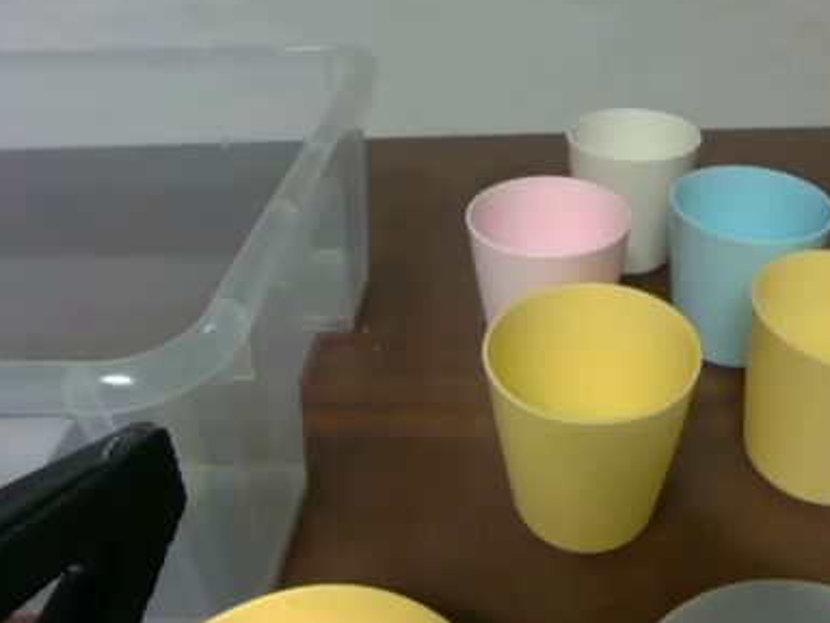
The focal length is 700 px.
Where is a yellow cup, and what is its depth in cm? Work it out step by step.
Pixel: (588, 349)
Endpoints: (592, 284), (592, 550)
Apparent span = 550 − 284 = 266 px
True span ≈ 10.0 cm
Depth = focal length × true span / apparent span = 700 × 10.0 / 266 = 26.3 cm
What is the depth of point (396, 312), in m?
0.402
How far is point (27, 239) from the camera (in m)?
0.427
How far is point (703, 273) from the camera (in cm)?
32.9
